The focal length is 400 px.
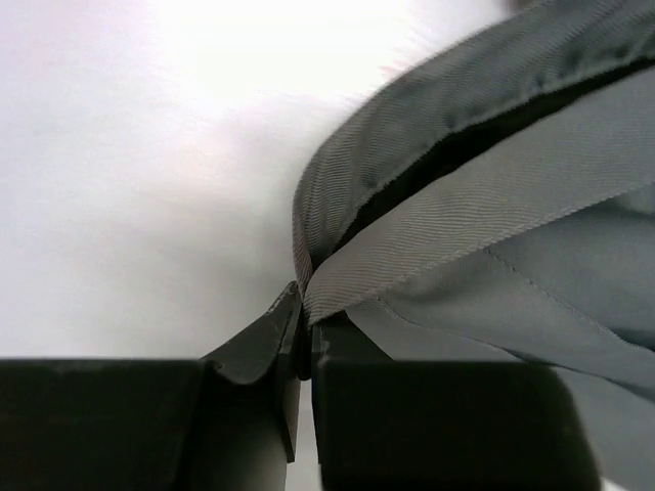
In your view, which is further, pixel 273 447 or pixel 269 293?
pixel 269 293

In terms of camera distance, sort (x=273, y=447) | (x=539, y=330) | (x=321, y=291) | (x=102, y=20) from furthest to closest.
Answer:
(x=539, y=330), (x=102, y=20), (x=321, y=291), (x=273, y=447)

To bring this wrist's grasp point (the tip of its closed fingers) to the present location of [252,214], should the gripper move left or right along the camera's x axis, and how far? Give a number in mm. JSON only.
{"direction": "left", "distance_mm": 26}

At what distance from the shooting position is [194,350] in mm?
179

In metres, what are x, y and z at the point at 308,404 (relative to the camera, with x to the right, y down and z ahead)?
(-0.009, 0.072, 0.188)

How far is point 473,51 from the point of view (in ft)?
0.514

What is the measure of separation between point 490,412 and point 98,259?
0.174 m

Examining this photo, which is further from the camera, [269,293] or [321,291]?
[269,293]

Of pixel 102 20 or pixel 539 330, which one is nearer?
pixel 102 20

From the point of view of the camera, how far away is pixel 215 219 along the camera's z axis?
0.169 m

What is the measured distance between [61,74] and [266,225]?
0.097 m

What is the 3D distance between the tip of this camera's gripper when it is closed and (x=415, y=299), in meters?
0.059

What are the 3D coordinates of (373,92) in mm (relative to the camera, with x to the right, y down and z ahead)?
(19, -66, 166)

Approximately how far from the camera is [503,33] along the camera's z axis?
0.153 m

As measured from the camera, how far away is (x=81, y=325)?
0.563ft

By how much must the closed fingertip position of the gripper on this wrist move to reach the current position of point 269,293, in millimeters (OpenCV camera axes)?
(-20, 2, 29)

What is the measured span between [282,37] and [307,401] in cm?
15.8

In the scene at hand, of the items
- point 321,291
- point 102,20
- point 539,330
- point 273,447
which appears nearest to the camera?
point 273,447

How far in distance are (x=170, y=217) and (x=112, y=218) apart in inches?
0.93

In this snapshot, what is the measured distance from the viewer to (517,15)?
0.152m

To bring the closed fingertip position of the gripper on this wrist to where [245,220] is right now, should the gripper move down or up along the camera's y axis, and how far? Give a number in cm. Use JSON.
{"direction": "up", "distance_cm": 3.0}

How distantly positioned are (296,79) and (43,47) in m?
0.095

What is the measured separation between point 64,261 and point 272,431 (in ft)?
0.470

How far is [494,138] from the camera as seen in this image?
0.166m

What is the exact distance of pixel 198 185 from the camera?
0.545 ft

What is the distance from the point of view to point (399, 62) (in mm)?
164

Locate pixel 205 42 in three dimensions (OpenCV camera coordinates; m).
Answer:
(-0.048, -0.082, 0.155)
